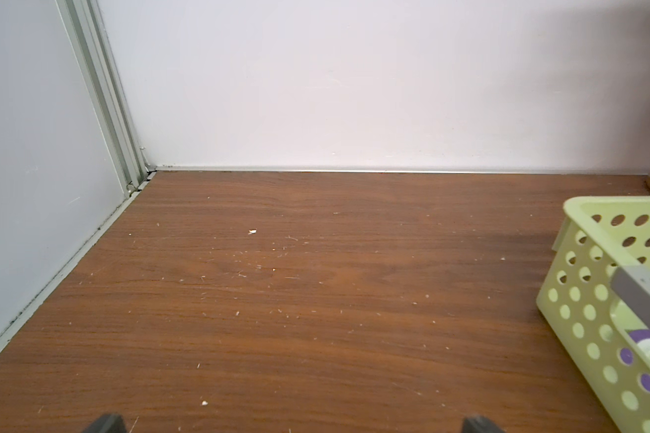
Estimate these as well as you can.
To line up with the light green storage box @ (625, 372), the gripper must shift right.
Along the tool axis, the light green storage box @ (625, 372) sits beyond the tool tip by 61 mm.
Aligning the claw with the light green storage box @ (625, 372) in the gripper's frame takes 174 mm right and 54 mm down.
